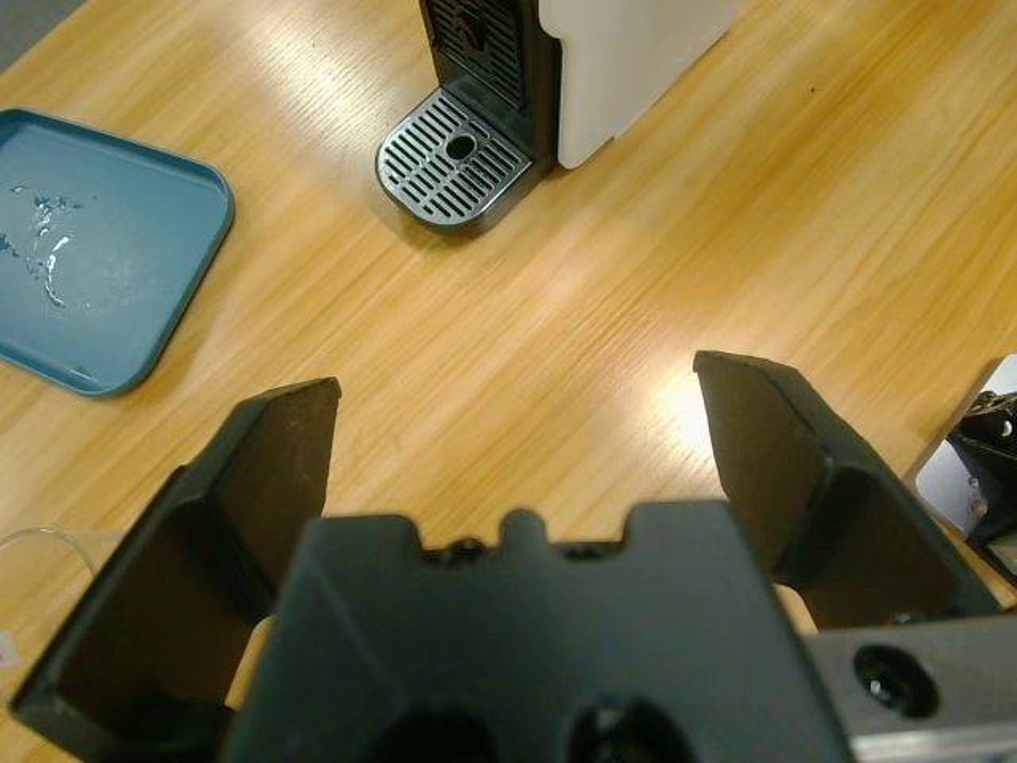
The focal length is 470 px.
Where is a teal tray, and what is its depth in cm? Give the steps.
Location: (88, 245)
Opposite edges: (50, 379), (125, 138)
Apparent size = sqrt((125 - 50)^2 + (379 - 138)^2) = 252 px
Real size: about 17.6 cm
Distance = focal length * real size / apparent size = 470 * 17.6 / 252 = 32.8 cm
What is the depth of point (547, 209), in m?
0.311
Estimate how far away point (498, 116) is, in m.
0.284
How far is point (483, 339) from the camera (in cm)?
29.6
